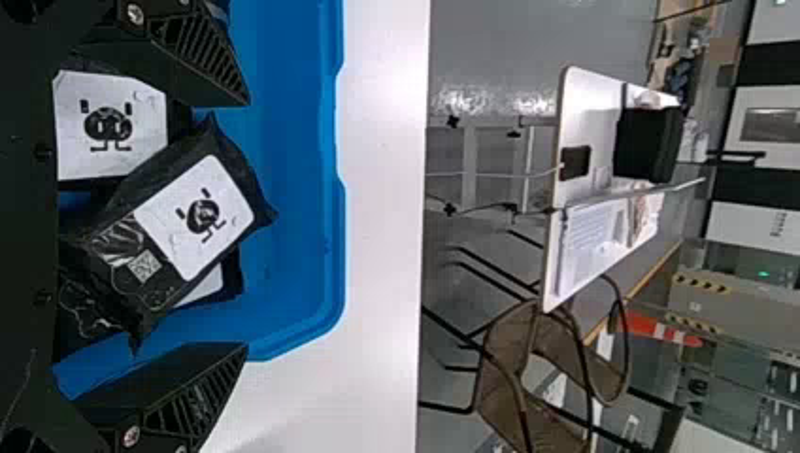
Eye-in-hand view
Estimate the actual length of the black packet at (146, 263). (in mm) Roughly is fine. Don't use digits.
one hundred eighteen millimetres
Determine the physical width of the black packet at (146, 263). (in mm) Roughly is fine. Don't use digits.
seventy-five millimetres
please estimate depth for the black packet at (146, 263)
(in mm) Roughly is fine. Don't use digits.
two hundred thirty millimetres
